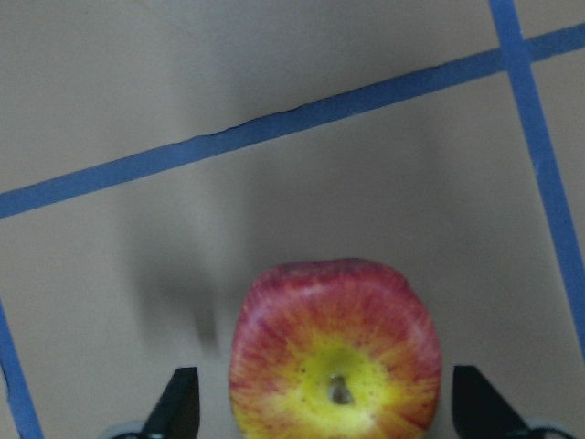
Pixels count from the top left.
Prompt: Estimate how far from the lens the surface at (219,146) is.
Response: Around 173 mm.

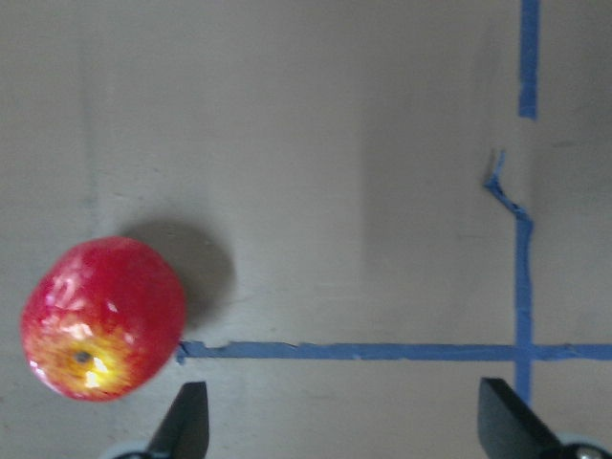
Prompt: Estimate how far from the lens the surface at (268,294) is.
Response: Around 265 mm.

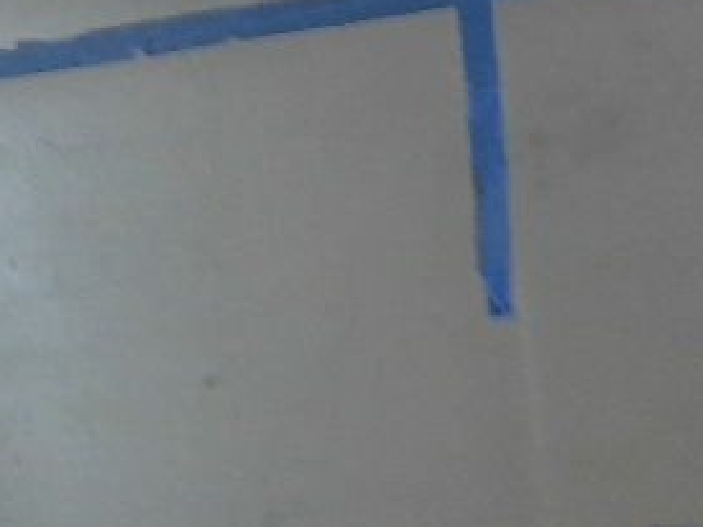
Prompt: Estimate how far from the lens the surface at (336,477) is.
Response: Around 389 mm.

